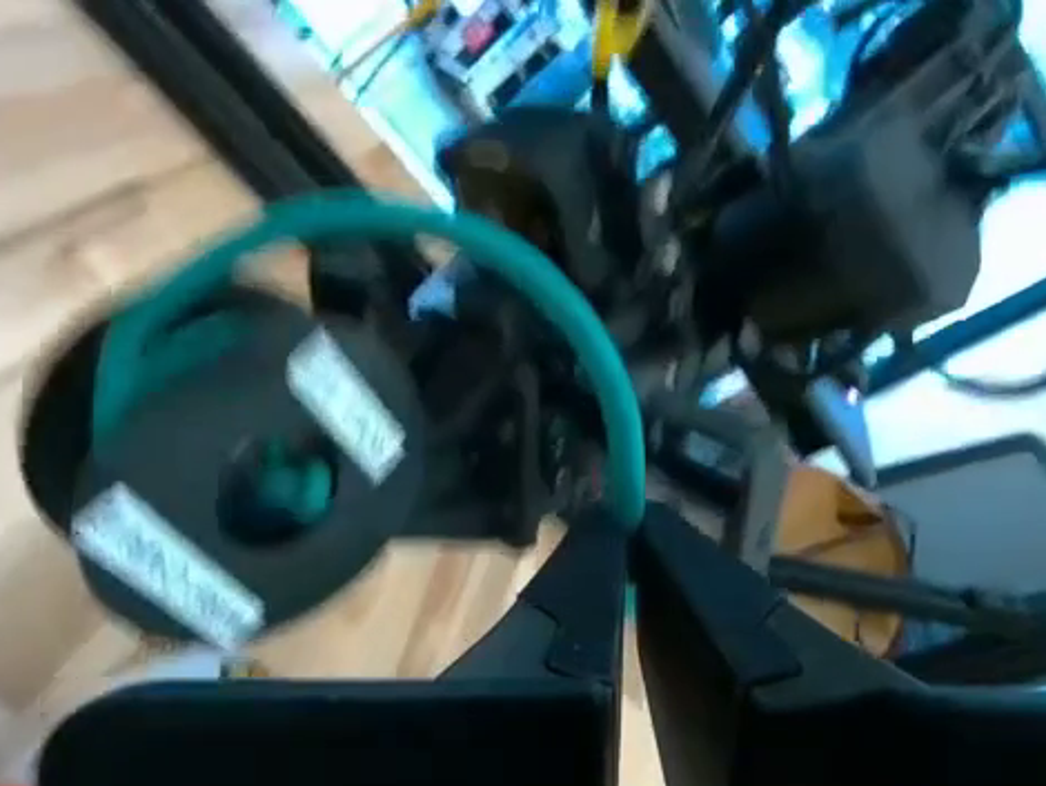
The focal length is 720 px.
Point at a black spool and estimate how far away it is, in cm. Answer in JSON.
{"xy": [223, 415], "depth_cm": 12.1}
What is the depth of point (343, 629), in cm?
32.4
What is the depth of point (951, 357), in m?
3.293
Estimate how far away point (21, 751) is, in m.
0.213
